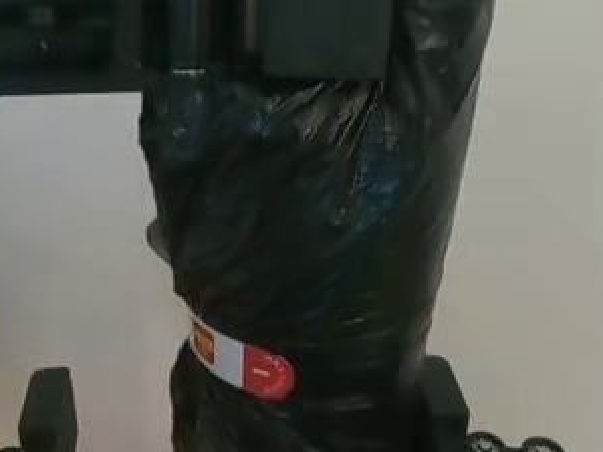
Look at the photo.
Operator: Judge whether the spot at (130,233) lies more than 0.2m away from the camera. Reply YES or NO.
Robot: YES
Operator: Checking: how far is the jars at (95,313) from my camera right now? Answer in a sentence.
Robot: I can't see the jars here.
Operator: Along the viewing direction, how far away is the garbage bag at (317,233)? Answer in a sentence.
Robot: The distance between the camera and the garbage bag at (317,233) comes out to 0.127m.
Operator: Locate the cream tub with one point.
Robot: I can't answer that: there isn't a cream tub in the photo.
